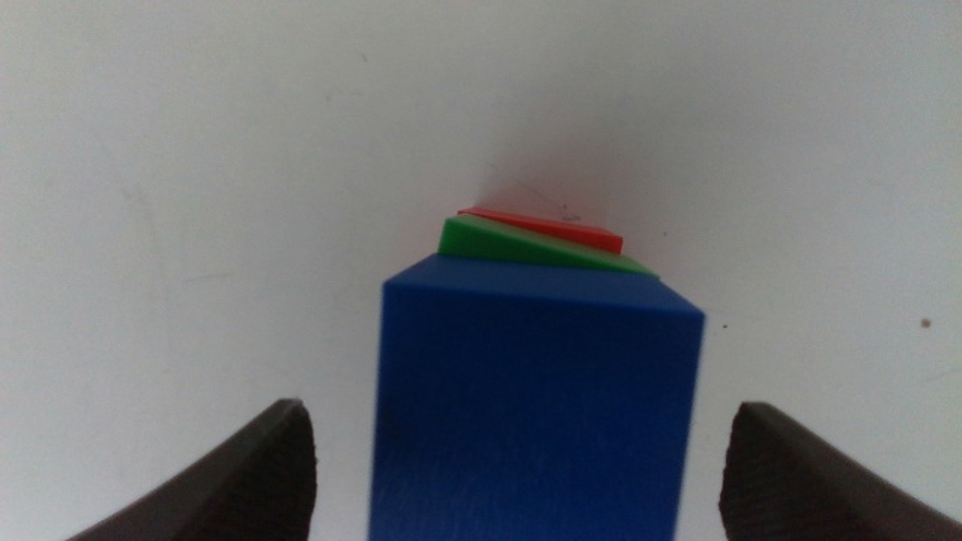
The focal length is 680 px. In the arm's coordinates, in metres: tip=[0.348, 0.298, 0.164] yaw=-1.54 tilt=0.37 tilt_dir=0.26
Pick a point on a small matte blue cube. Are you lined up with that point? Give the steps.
Small matte blue cube: at (538, 355)
Going straight down, the gripper lands at: (516, 437)
Offset right in the picture ≈ 0.004 m
Offset up in the picture ≈ 0.016 m
Picture right, in the arm's axes = (cos(yaw), sin(yaw)) = (cos(-1.54), sin(-1.54)) = (0.031, -1.000)
Picture up, in the arm's axes = (-sin(yaw), cos(yaw)) = (1.000, 0.031)
Move = offset right * picture right + offset up * picture up = 0.004 * (0.031, -1.000) + 0.016 * (1.000, 0.031) = (0.016, -0.004) m
New position = tip + move = (0.348, 0.298) + (0.016, -0.004) = (0.364, 0.294) m
Distance to move = sqrt(0.016^2 + (-0.004)^2) = 0.016 m
Lined up (within 0.02 m)? 0.016 < 0.02, so yes
